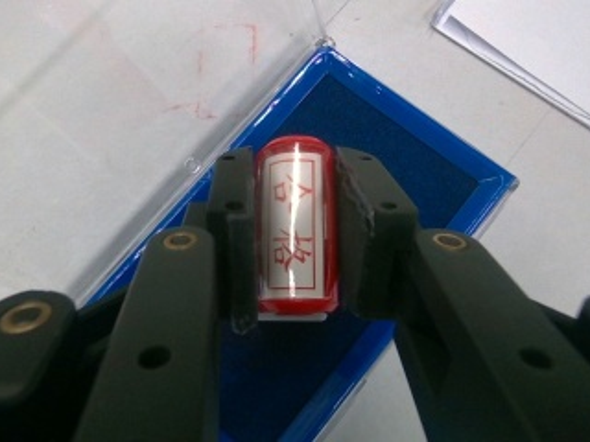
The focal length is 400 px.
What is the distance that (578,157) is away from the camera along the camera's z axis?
0.16m

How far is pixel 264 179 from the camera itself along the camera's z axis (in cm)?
11.0

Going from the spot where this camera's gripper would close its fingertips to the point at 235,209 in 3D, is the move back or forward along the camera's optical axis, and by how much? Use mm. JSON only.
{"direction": "back", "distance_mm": 20}

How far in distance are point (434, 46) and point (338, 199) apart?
97mm

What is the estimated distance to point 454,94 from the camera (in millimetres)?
162

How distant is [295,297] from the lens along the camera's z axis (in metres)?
0.10

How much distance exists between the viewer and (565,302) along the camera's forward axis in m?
0.15

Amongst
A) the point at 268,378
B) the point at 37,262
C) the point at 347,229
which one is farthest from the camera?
the point at 37,262

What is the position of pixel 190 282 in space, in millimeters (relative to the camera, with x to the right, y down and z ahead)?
(-18, 11, 68)

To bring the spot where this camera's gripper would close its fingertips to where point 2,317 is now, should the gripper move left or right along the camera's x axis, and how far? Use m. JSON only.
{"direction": "left", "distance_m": 0.042}

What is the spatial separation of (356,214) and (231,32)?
115 millimetres

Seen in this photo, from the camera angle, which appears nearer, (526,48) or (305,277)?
(305,277)

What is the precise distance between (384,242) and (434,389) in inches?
1.15

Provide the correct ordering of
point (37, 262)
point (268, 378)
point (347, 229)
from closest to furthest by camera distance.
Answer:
point (347, 229)
point (268, 378)
point (37, 262)

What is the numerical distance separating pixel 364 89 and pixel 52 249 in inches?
5.18

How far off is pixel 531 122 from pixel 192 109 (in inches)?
5.22

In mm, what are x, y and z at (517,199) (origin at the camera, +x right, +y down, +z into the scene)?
(82, -8, 153)

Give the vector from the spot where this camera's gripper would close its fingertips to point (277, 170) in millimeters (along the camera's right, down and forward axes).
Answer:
(-2, -9, 0)

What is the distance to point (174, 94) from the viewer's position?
161mm

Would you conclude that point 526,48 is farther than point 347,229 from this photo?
Yes

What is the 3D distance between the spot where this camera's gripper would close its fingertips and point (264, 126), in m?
0.04

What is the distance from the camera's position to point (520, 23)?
0.547ft

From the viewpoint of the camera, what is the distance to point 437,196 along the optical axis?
5.47 inches

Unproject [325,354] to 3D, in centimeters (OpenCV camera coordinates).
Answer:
(0.9, 4.2, 12.7)

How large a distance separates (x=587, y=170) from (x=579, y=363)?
129mm

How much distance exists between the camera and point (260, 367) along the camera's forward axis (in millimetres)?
126

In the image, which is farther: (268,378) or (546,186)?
(546,186)
